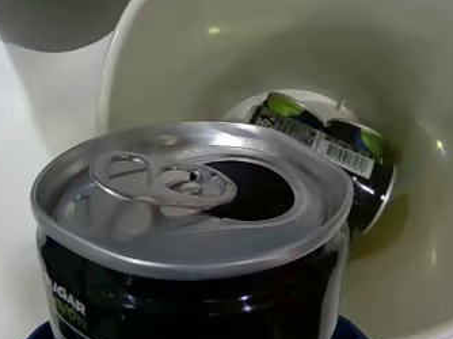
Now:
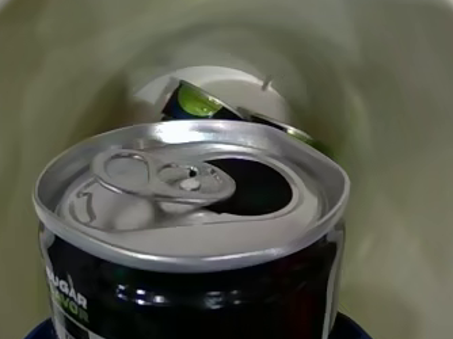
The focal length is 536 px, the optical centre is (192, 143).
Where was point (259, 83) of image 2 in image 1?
[334, 101]
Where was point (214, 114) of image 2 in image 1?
[299, 113]
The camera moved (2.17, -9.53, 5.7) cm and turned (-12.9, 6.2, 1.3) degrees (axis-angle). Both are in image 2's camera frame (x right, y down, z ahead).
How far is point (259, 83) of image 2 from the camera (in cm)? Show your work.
Same point in image 1: (334, 101)
Lens distortion: small
With the camera's turn undone = (334, 101) rotated by (12.9, -6.2, -1.3) degrees = (276, -25)
Disparity in y = -25 - 83 = -108 px
Pixels from centre = -25 - 143 = -168 px
Depth = (focal length · move down - pixels from centre · move ahead) / disparity = (536 · (-9.53) - (-168) · 5.7) / (-108) = (-5108.08 - (-957.6)) / (-108) = -4150.48 / (-108) = 38.4 cm
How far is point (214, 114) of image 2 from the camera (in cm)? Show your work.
Same point in image 1: (299, 113)
Lens distortion: small
With the camera's turn undone = (299, 113) rotated by (12.9, -6.2, -1.3) degrees = (240, -12)
Disparity in y = -12 - 114 = -126 px
Pixels from centre = -12 - 143 = -155 px
Depth = (focal length · move down - pixels from centre · move ahead) / disparity = (536 · (-9.53) - (-155) · 5.7) / (-126) = (-5108.08 - (-883.5)) / (-126) = -4224.58 / (-126) = 33.5 cm
